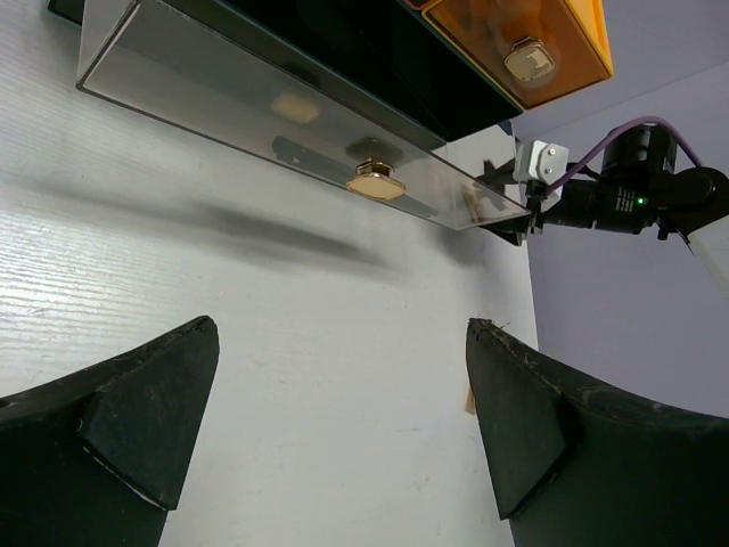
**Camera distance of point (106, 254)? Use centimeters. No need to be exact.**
27

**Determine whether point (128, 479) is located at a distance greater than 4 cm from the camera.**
yes

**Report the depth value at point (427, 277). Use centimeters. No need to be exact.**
53

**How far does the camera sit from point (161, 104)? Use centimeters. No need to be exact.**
21

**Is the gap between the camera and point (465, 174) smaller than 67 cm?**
yes

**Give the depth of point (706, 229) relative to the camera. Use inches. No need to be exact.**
17

